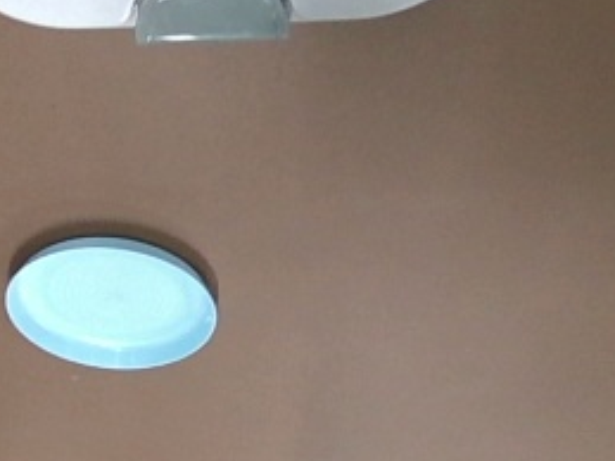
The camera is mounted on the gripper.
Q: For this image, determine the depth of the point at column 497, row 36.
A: about 60.3cm
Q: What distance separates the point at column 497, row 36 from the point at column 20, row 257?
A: about 41.2cm
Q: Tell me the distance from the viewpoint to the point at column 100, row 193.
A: about 69.7cm
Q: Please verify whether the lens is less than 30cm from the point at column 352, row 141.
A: no
